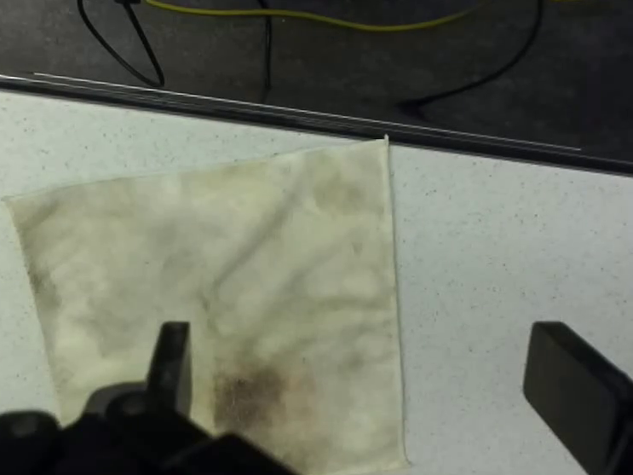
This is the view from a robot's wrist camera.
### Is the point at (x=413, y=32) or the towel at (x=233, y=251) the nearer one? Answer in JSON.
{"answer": "towel at (x=233, y=251)"}

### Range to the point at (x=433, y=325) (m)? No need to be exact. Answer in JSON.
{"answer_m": 0.52}

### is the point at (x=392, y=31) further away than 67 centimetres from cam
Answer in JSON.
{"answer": true}

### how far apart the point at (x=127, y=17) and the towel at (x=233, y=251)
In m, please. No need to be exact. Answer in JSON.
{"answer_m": 0.97}

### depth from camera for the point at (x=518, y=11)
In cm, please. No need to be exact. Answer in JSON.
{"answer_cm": 136}

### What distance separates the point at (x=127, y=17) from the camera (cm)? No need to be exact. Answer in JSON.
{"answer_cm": 127}

